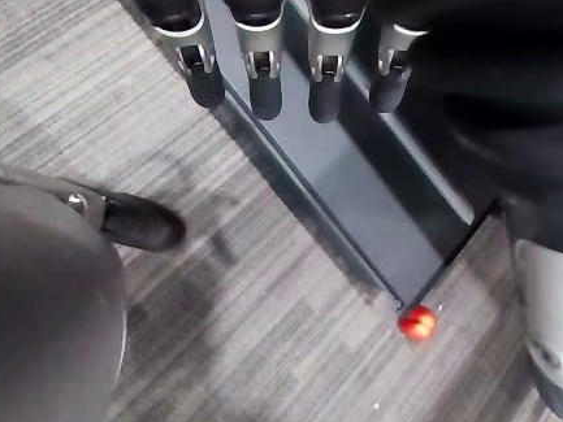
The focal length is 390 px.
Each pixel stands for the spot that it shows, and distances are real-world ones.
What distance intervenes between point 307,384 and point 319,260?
0.200m

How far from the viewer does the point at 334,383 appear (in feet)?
2.139

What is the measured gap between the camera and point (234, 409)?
604mm

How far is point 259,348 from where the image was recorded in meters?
0.622

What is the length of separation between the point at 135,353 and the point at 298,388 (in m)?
0.253

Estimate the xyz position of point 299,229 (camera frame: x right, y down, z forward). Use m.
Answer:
(0.032, 0.030, 0.654)

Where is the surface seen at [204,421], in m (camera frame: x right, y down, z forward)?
(-0.110, 0.307, 0.592)

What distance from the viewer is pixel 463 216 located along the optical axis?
1.896 feet

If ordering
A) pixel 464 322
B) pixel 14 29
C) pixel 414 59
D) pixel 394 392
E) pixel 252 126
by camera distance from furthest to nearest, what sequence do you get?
pixel 464 322 > pixel 394 392 > pixel 14 29 > pixel 252 126 > pixel 414 59

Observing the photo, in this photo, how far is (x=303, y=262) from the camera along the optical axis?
2.141 ft

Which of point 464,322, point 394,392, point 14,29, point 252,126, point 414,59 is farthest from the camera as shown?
point 464,322

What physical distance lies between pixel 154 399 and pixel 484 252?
63.9 cm

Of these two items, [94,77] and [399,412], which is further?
[399,412]

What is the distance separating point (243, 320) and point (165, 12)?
22.09 inches

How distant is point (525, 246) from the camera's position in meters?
0.074

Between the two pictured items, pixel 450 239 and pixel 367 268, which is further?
pixel 450 239

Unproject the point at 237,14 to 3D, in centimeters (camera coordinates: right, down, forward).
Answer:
(-1.3, -6.0, 12.1)

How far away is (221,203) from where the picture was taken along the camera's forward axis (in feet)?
2.035

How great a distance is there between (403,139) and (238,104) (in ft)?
0.772

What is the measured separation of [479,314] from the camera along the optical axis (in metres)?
0.749

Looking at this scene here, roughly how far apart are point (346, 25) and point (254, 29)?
2.9 cm

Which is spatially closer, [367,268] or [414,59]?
[414,59]

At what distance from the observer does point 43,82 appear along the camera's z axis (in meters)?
0.554
